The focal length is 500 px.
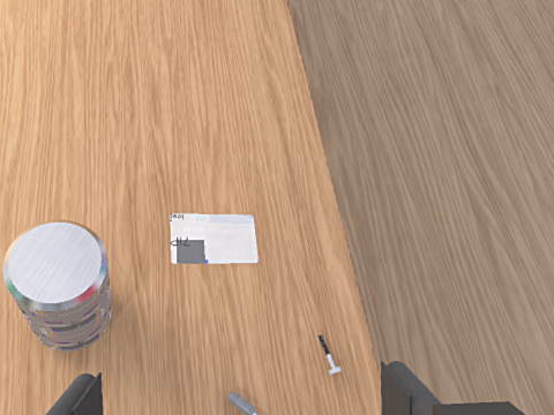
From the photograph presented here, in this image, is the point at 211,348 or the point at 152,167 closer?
the point at 211,348

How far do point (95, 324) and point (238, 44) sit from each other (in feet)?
1.338

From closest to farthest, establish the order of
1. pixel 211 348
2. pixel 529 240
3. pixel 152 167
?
pixel 211 348 → pixel 152 167 → pixel 529 240

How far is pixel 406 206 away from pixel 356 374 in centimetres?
103.2

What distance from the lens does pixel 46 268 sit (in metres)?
0.319

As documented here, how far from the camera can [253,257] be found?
1.629ft

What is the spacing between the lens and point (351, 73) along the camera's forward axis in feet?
5.431

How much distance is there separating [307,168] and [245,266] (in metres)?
0.145

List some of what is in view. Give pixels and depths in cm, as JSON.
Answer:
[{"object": "card", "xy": [212, 239], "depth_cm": 49.5}, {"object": "plug", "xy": [241, 404], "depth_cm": 41.9}, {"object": "can", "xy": [60, 283], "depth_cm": 31.6}, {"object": "bolt", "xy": [329, 356], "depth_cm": 46.0}]

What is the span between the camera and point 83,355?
412mm

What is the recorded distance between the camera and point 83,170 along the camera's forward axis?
1.621 feet

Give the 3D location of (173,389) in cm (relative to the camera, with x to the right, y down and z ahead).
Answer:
(-8.8, 15.5, 41.8)

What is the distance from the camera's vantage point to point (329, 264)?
0.517 metres

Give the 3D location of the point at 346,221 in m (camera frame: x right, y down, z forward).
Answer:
(0.189, 0.039, 1.365)

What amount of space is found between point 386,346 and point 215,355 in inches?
34.04

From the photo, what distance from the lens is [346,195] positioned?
4.620ft

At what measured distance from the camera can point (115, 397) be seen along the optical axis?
1.323 feet
